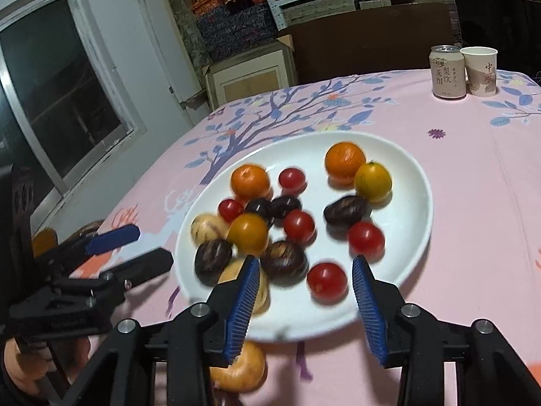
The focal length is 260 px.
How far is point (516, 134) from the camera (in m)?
0.261
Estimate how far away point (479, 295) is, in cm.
15.3
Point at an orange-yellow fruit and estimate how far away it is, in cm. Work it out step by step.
Location: (345, 158)
Edges: (332, 180), (354, 144)
Size in the image = sqrt((354 - 332)^2 + (180 - 144)^2) = 42 px
True size: about 4.5 cm
Distance from the camera = focal length * true size / size in the image = 260 * 4.5 / 42 = 27.9 cm
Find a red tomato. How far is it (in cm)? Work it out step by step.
Location: (327, 280)
Edges: (310, 291), (345, 273)
Size in the image = sqrt((345 - 310)^2 + (291 - 273)^2) = 39 px
True size: about 2.8 cm
Distance from the camera = focal length * true size / size in the image = 260 * 2.8 / 39 = 18.7 cm
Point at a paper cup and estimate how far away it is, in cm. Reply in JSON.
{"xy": [480, 59], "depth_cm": 31.5}
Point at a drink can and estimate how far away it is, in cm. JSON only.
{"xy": [447, 65], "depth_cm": 34.4}
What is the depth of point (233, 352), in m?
0.069
